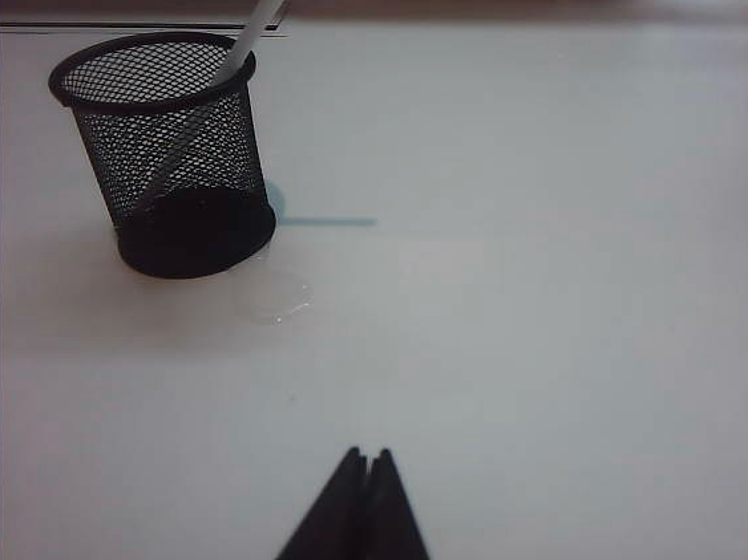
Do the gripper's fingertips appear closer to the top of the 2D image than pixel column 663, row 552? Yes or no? yes
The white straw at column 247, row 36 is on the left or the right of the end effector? left
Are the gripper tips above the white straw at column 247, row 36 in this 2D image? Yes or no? no
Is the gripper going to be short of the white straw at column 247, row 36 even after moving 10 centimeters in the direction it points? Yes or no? yes
